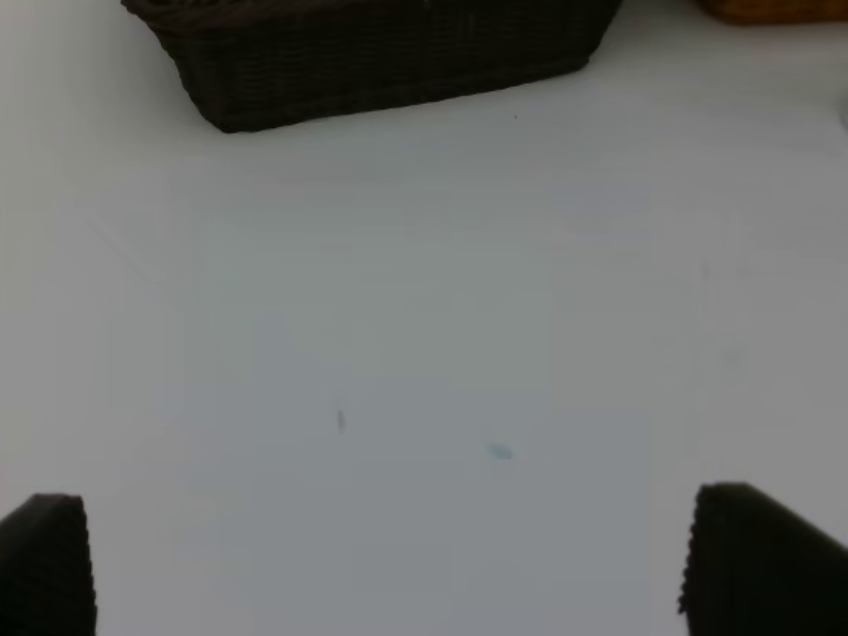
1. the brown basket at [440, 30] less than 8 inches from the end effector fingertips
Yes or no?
No.
